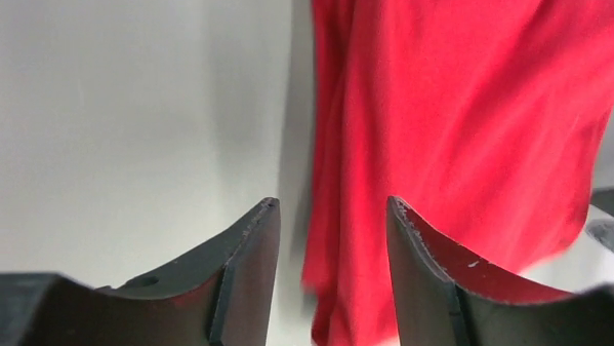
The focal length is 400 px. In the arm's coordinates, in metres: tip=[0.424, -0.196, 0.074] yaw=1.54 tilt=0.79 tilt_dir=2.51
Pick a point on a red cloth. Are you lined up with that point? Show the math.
Red cloth: at (473, 75)
Going straight down, the gripper lands at: (276, 170)
Error right in the picture ≈ 0.096 m
Error up in the picture ≈ 0.044 m
Picture right, in the arm's axes = (cos(yaw), sin(yaw)) = (cos(1.54), sin(1.54)) = (0.031, 1.000)
Picture up, in the arm's axes = (-sin(yaw), cos(yaw)) = (-1.000, 0.031)
Move = error right * picture right + error up * picture up = 0.096 * (0.031, 1.000) + 0.044 * (-1.000, 0.031) = (-0.041, 0.097) m
Target = tip + move = (0.424, -0.196) + (-0.041, 0.097) = (0.383, -0.099) m
Length of the move = sqrt((-0.041)^2 + 0.097^2) = 0.105 m
Lined up (within 0.02 m)? 0.105 >= 0.02, so no
